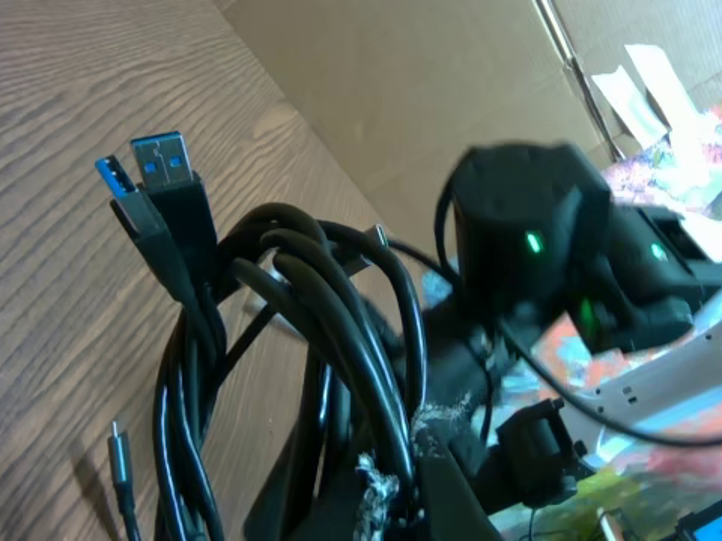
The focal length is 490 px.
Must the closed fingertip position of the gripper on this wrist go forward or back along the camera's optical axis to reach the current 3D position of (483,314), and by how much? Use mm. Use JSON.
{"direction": "forward", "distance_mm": 162}

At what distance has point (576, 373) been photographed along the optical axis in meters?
1.166

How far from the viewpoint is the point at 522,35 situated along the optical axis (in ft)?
2.569

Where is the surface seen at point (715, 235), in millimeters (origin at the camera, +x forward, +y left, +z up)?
(294, -230, 23)

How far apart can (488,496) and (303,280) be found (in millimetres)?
454

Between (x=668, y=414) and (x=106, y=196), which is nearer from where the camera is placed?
(x=106, y=196)

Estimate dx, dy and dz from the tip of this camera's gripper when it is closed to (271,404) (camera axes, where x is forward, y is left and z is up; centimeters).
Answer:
(29.1, 7.7, -7.0)

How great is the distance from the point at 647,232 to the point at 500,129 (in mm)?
636

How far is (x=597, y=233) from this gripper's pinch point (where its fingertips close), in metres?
0.195

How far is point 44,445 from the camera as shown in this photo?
23.8 cm

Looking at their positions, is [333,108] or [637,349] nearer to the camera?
[637,349]

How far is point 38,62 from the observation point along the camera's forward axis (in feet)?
1.238

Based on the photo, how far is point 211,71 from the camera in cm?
63.5

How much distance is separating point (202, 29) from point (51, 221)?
488 millimetres

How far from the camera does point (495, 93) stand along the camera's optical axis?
82.7 centimetres

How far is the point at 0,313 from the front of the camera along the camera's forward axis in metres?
0.255

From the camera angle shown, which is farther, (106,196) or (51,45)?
(51,45)

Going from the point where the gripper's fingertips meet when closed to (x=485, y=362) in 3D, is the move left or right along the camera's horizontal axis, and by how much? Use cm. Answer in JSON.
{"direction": "right", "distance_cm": 5.6}

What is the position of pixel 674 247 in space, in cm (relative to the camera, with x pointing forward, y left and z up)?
(27.5, -18.8, 1.4)

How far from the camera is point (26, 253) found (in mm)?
284

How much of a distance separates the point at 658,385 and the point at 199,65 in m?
0.618

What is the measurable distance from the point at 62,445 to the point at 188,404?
156 mm

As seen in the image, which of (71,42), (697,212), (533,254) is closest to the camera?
(533,254)

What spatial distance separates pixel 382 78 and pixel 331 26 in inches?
4.48

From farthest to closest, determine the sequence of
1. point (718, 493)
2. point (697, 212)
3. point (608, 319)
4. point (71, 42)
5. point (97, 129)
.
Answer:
point (718, 493) → point (697, 212) → point (71, 42) → point (97, 129) → point (608, 319)

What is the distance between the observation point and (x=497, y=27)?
2.556 feet

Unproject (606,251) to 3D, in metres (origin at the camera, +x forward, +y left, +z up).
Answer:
(0.260, -0.137, 0.011)
